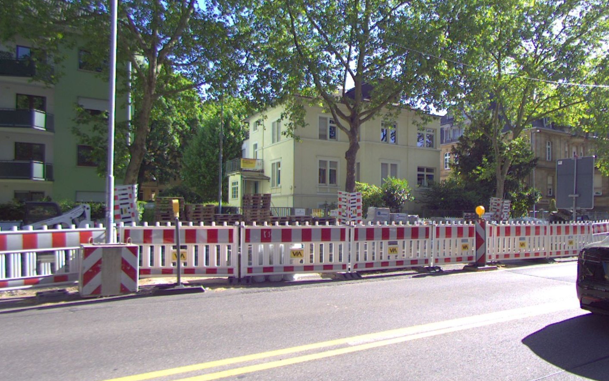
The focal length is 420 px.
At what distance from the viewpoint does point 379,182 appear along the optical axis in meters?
35.5

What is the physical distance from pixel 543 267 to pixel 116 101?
26.2 m

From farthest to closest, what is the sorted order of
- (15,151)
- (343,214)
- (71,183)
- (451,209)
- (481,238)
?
(451,209), (15,151), (71,183), (343,214), (481,238)

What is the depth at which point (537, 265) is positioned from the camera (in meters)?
10.0

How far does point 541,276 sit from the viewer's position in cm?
848

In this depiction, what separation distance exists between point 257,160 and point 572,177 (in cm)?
2848

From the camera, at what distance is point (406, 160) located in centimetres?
3679

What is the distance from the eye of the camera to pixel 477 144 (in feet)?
123

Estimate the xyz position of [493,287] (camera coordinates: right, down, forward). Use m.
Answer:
(3.35, 1.65, 7.29)

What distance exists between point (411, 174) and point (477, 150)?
20.5ft

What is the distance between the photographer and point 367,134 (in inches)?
1374

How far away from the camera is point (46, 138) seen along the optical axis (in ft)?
88.9

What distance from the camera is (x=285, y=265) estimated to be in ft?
27.0

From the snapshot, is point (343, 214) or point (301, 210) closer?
point (343, 214)

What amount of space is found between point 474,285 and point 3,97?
2862 centimetres

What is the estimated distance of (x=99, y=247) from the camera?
685cm

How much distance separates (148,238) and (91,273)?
51.2 inches

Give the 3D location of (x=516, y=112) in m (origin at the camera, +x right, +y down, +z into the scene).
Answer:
(15.76, -5.59, 30.62)

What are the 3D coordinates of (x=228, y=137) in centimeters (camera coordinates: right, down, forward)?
(-909, -615, 5241)

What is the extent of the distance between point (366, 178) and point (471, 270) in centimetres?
2561

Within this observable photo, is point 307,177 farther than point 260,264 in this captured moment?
Yes

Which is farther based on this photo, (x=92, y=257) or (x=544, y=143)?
(x=544, y=143)

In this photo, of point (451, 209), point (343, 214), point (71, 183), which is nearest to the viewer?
point (343, 214)
